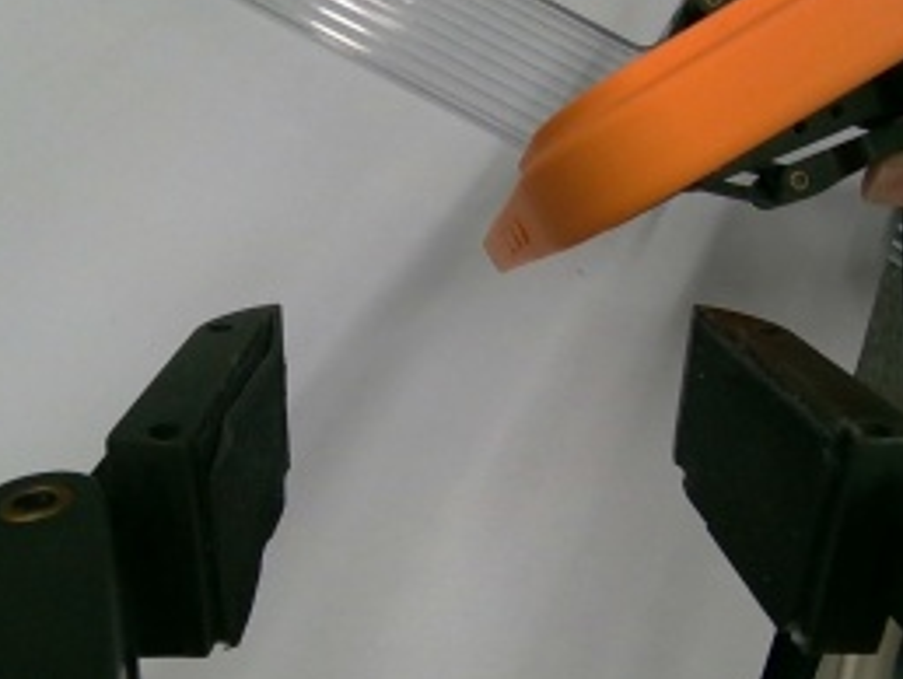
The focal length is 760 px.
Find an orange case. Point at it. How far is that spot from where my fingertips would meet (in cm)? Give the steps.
Where the fingertips would meet: pixel (505, 378), depth ≈ 11.2 cm
Orange case: pixel (866, 1), depth ≈ 9.0 cm
Ahead = object depth - fingertip depth = 9.0 - 11.2 = -2.2 cm
Right of the fingertips ≈ 4.1 cm
Down from the fingertips ≈ -4.5 cm
Straight-line distance = √(ahead² + right² + down²) = √((-2.2)² + 4.1² + (-4.5)²) = 6.5 cm
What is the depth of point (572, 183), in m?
0.10
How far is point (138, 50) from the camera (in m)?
0.33
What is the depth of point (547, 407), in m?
0.29
